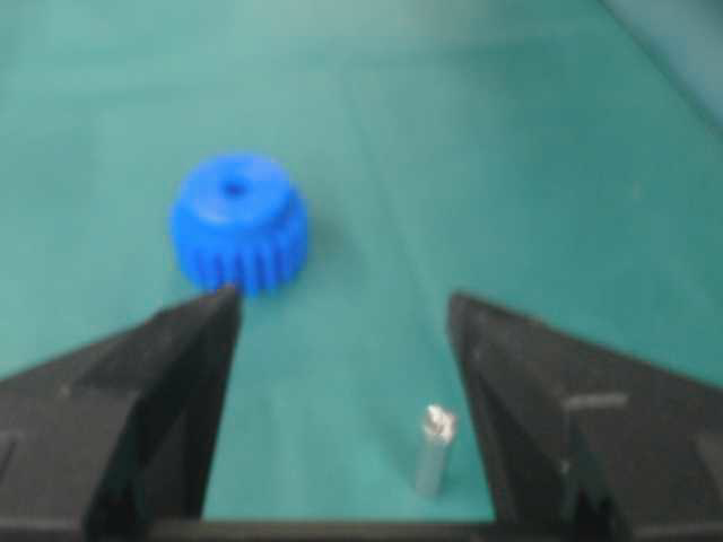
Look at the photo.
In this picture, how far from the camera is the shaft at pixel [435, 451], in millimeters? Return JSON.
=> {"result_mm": 267}
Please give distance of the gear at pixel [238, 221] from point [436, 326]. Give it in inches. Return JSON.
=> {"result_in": 4.1}
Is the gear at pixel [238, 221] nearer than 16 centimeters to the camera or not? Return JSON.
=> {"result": false}
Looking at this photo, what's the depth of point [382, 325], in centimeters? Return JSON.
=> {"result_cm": 34.6}
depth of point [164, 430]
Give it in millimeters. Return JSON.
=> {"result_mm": 104}
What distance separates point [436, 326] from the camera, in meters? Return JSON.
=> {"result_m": 0.346}
